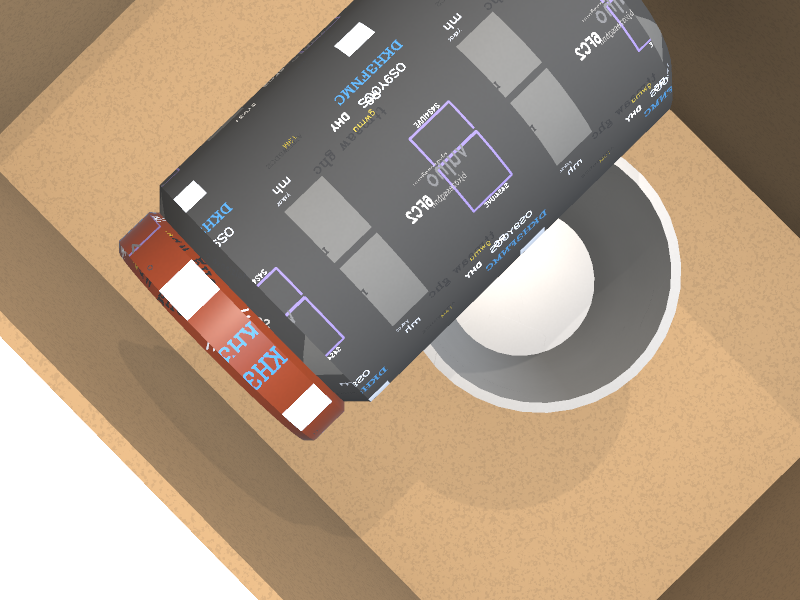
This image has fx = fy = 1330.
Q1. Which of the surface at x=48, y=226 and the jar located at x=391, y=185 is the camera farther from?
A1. surface at x=48, y=226

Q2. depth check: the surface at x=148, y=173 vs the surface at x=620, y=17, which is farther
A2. surface at x=148, y=173

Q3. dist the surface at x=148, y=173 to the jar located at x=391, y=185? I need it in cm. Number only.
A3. 19.2

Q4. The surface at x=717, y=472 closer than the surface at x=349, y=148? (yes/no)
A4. No.

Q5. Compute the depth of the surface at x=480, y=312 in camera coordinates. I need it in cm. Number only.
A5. 48.3

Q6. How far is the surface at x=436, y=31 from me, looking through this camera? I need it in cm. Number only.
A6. 32.7

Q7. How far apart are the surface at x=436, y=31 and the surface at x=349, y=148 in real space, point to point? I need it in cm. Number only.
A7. 3.6

